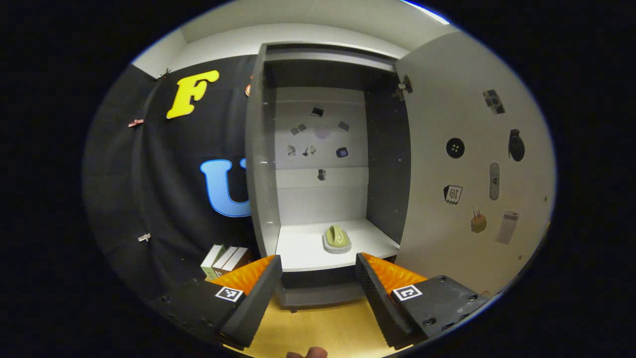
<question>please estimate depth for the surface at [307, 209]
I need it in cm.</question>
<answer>61.4 centimeters</answer>
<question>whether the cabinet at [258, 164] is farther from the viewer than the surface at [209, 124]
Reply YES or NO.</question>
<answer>NO</answer>
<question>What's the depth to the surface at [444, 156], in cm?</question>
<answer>23.0 centimeters</answer>
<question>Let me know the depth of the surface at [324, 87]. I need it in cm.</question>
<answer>54.8 centimeters</answer>
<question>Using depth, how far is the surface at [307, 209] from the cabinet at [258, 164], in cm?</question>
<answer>35.7 centimeters</answer>
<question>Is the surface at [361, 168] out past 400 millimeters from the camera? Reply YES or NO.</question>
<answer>YES</answer>
